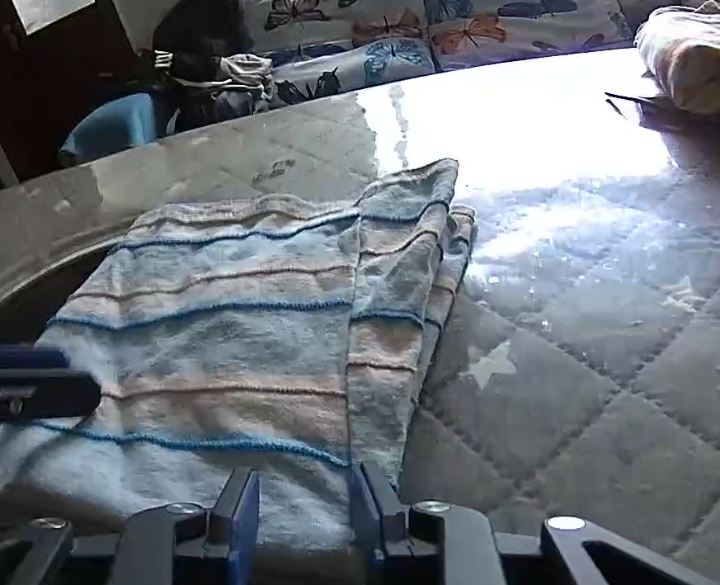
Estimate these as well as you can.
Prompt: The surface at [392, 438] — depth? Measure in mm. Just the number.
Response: 179

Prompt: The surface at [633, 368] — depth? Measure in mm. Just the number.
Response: 206

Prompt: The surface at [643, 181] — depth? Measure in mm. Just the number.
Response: 308

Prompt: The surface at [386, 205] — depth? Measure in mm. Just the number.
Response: 273

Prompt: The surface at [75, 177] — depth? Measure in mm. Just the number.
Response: 612

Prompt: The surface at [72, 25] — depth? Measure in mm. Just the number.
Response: 2280

